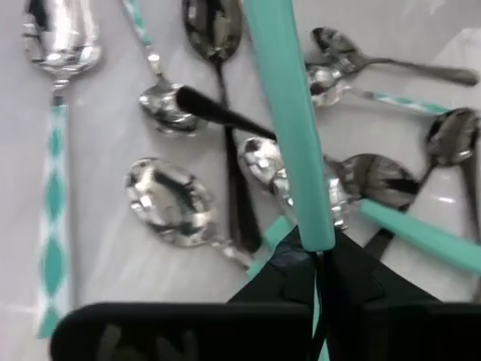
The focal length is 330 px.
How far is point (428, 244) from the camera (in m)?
0.211
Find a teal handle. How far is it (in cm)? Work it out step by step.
Pixel: (474, 259)
Opposite edges: (429, 253), (439, 228)
Apparent size = √((439 − 429)² + (253 − 228)²) = 27 px
True size ≈ 1.8 cm
Distance from the camera = focal length × true size ÷ apparent size = 330 × 1.8 ÷ 27 = 22.0 cm
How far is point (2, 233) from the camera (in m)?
0.161
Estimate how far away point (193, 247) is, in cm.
18.5
